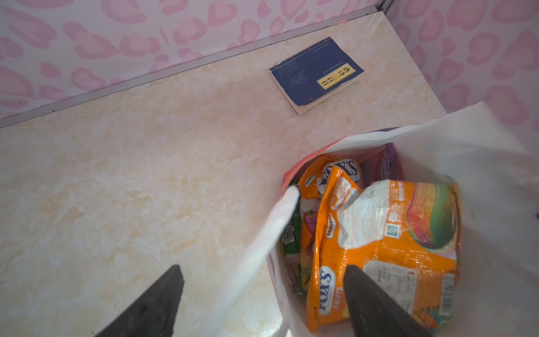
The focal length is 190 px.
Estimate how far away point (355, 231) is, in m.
0.160
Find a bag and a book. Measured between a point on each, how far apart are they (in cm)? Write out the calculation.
Bag: at (481, 146), depth ≈ 15.5 cm
Book: at (316, 73), depth ≈ 44.8 cm
Difference in the image plane ≈ 20.0 cm
Depth difference = 44.8 - 15.5 = 29.3 cm
Total distance = √(difference in the image plane² + depth difference²) = √(20.0² + 29.3²) = 35.5 cm
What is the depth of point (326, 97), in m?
0.440
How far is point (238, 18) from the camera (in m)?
0.429
